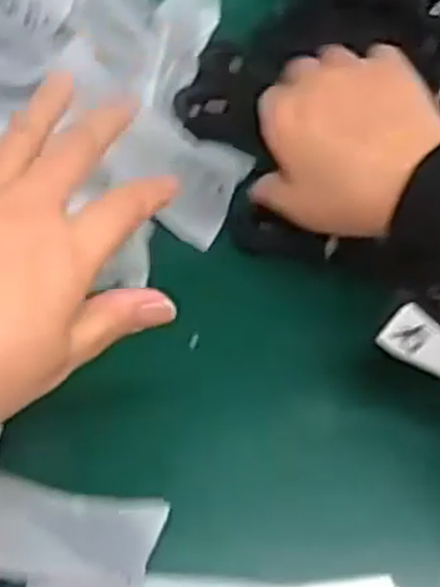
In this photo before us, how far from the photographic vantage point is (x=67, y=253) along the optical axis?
0.30m

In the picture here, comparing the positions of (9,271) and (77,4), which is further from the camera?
(77,4)

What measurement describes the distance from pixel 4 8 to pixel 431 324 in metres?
0.28

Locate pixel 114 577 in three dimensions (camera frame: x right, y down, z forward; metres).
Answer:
(-0.050, 0.133, 0.398)

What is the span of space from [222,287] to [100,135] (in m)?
0.18

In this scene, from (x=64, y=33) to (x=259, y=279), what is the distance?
7.10 inches

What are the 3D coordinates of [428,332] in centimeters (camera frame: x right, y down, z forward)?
(9.0, 1.7, 37.6)

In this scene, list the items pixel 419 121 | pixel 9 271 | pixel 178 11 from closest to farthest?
pixel 9 271, pixel 419 121, pixel 178 11

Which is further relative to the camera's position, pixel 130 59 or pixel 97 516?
pixel 130 59

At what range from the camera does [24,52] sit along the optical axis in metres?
0.47

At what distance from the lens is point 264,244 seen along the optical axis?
0.49 meters

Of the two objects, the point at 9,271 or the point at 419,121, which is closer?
the point at 9,271

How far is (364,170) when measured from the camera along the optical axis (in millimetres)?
381

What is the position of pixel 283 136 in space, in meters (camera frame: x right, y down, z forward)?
(0.031, -0.077, 0.420)

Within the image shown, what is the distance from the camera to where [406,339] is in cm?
38.4

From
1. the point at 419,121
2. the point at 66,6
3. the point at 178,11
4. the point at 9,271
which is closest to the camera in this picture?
the point at 9,271

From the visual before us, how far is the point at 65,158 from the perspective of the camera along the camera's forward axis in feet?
1.05

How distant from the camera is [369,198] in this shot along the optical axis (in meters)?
0.38

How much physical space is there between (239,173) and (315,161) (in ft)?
0.35

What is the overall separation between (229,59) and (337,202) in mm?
189

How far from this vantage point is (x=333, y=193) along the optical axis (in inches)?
15.34

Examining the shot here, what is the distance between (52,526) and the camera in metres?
0.41

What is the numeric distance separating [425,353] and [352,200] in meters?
0.07
